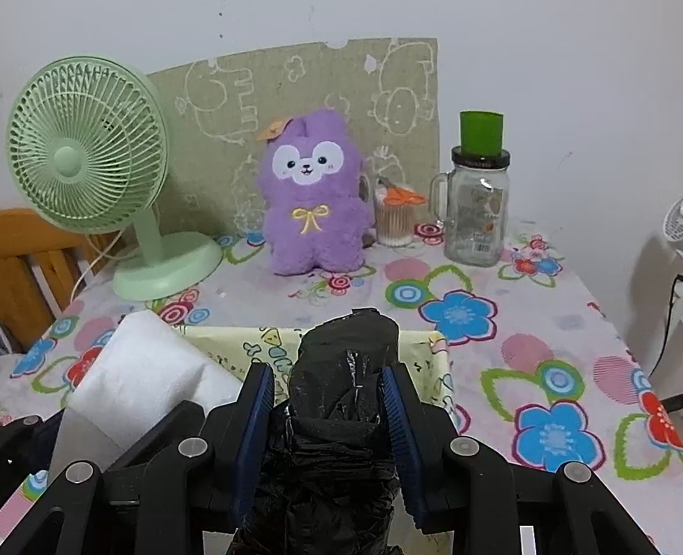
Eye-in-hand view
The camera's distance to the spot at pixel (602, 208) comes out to 0.555 m.
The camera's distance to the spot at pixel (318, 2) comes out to 0.424 m.
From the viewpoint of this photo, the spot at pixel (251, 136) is 0.530 m away.
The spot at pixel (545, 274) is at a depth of 0.434 m.
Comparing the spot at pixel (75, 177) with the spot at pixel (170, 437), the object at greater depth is the spot at pixel (75, 177).
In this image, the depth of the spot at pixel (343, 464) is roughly 0.100 m.
